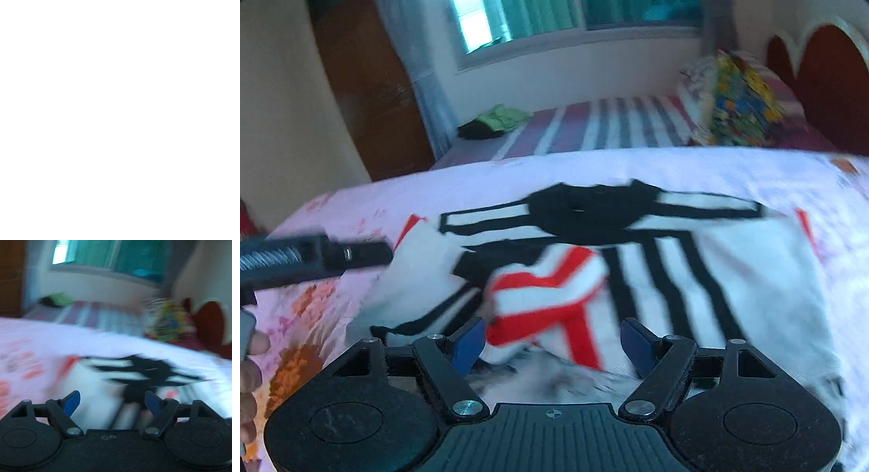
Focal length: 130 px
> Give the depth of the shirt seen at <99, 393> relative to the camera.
It's 24.5cm away.
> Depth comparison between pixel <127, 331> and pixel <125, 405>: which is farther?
That's pixel <127, 331>.
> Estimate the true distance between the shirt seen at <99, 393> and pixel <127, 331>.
About 93.8cm apart.
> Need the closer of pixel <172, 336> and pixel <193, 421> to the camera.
Pixel <193, 421>, I think.
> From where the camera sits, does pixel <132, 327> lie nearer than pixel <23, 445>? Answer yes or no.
No
